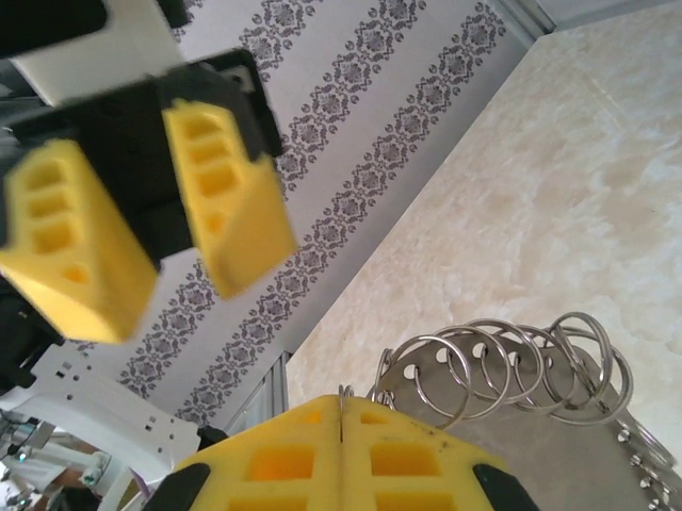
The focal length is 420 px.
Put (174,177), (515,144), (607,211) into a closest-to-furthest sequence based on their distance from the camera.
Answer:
(174,177) < (607,211) < (515,144)

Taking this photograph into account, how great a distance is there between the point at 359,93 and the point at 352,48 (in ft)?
0.225

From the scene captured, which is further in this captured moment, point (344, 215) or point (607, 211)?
point (344, 215)

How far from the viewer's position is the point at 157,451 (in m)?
0.449

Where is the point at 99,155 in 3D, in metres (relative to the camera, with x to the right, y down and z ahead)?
(-0.087, -0.038, 0.150)

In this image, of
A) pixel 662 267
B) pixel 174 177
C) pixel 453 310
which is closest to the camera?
pixel 174 177

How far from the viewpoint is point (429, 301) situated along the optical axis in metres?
0.513

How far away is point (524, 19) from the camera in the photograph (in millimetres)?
676

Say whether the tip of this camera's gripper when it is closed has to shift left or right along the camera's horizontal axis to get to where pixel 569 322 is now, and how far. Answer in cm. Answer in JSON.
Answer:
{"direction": "right", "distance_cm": 18.2}

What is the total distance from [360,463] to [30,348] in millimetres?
433

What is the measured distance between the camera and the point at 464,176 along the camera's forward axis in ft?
2.023

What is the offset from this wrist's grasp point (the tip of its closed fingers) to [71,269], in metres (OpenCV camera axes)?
(-0.069, -0.033, 0.012)

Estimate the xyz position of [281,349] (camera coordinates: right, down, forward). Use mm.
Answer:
(-117, 177, 827)

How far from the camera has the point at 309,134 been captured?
704 mm

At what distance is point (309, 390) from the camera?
646 mm

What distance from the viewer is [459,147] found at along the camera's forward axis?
68.0 centimetres

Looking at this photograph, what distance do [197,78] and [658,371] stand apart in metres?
0.306

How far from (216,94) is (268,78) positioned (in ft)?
1.907

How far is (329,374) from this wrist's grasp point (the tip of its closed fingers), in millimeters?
545

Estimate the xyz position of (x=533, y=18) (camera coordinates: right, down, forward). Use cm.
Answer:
(31.2, -39.2, 67.3)

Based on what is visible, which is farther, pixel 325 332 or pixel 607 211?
pixel 325 332

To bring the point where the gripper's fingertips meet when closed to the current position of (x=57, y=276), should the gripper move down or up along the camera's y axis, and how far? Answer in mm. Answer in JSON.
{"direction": "up", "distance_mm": 31}

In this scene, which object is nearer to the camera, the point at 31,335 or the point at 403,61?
the point at 31,335

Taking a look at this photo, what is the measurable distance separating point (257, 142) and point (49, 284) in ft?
0.218

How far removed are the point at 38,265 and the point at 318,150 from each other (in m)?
0.640

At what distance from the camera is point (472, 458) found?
0.065m

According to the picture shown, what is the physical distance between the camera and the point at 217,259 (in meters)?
0.104
